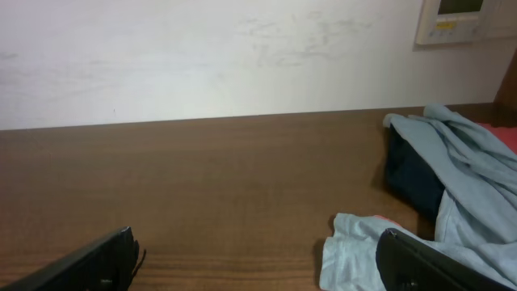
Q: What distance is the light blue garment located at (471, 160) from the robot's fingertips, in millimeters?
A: approx 398 mm
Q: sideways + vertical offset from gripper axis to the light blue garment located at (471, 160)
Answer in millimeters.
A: right: 296 mm, then down: 98 mm
